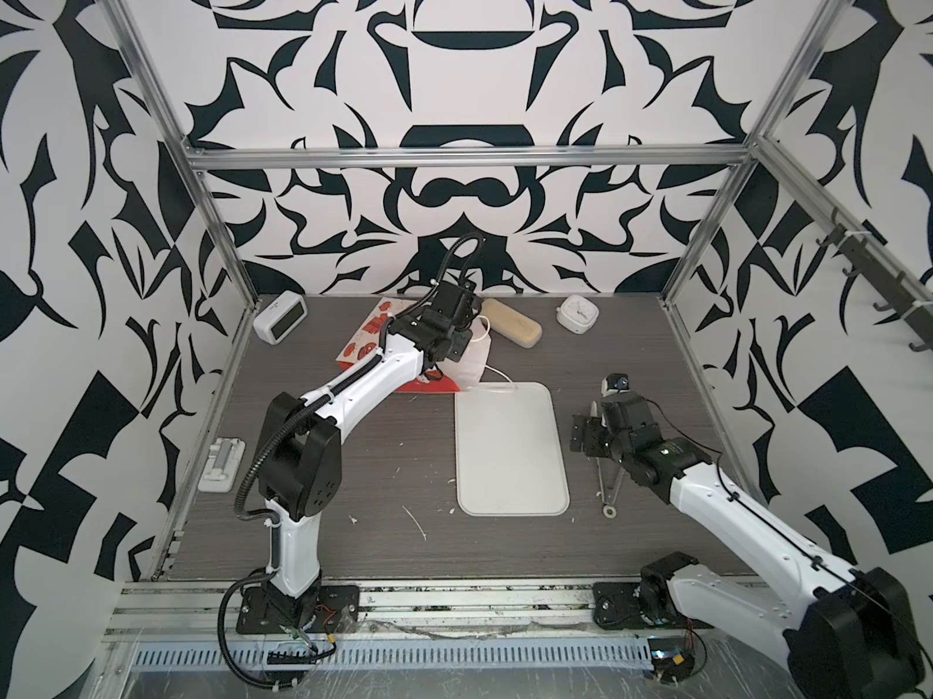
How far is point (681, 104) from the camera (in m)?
0.89
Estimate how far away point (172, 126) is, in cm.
88.7
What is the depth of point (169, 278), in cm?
92.2
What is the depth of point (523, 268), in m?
1.22
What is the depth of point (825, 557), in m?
0.44
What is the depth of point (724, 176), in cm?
99.8
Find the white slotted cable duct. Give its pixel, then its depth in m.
(498, 652), 0.715 m
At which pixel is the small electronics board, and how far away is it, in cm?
(672, 659), 71.0 cm
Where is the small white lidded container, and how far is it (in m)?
(578, 314), 1.148 m
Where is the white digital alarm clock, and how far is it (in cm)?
(284, 315), 109.5 cm
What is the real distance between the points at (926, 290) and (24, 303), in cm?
124.7
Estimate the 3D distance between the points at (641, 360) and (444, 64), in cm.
80.7
